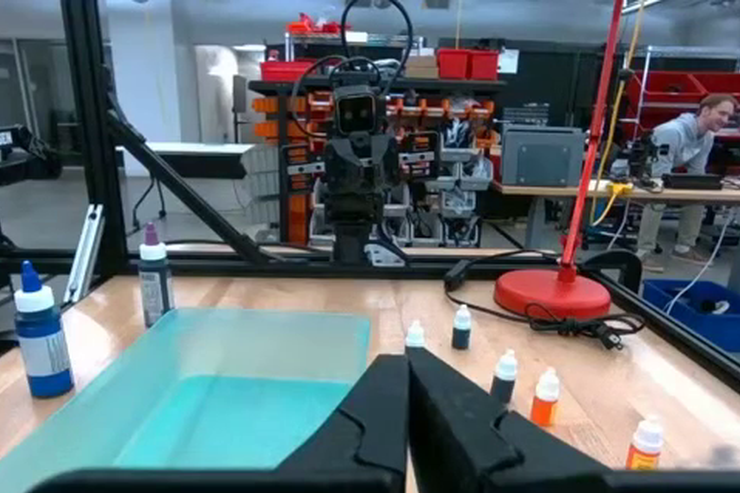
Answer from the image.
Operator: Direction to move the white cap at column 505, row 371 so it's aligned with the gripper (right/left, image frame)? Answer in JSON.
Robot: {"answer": "left"}
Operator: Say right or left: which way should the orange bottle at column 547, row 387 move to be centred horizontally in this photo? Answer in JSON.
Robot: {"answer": "left"}
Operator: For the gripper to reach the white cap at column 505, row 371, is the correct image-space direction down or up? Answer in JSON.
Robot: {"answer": "down"}
